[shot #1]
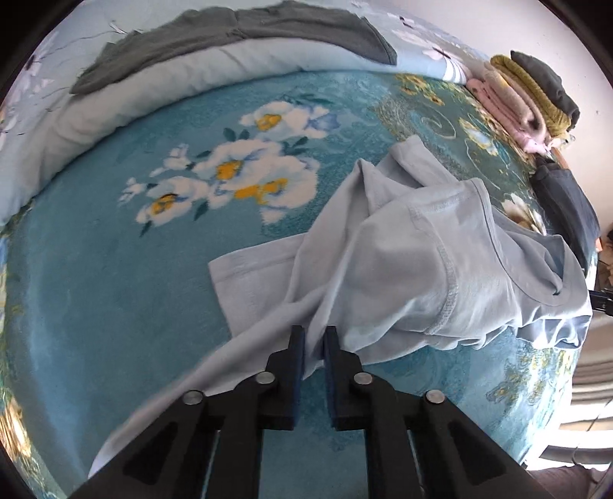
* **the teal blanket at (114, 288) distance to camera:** 147 mm.
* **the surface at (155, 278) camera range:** 157 mm.
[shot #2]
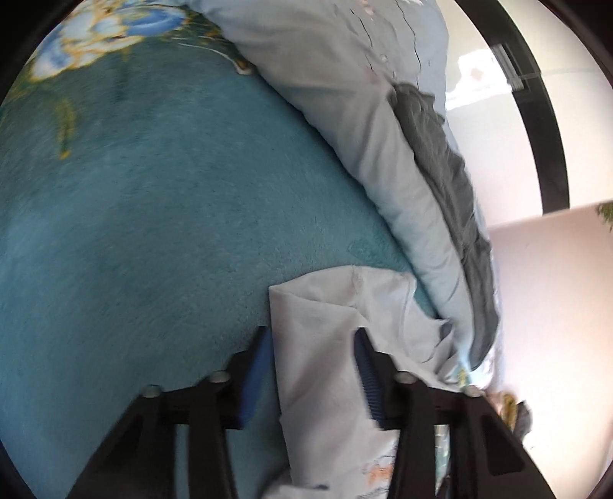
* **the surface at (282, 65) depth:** 131 mm.
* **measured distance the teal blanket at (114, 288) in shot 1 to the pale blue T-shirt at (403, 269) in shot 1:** 216 mm.
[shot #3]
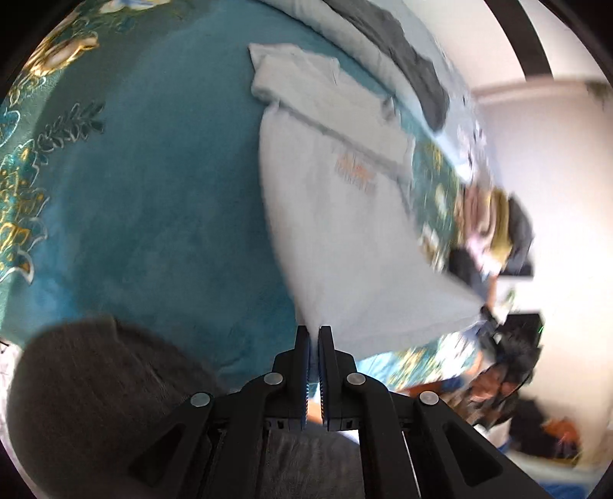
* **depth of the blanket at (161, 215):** 202 mm.
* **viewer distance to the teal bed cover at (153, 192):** 193 mm.
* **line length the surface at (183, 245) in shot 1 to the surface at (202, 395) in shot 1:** 136 mm.
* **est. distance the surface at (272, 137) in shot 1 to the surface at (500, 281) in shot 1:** 240 mm.
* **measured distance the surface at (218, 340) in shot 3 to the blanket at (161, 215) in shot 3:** 149 mm.
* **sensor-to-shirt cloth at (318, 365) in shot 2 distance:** 143 mm.
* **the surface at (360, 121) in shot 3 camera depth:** 350 mm.
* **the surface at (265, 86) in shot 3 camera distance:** 247 mm.
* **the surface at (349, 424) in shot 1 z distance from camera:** 64 mm.
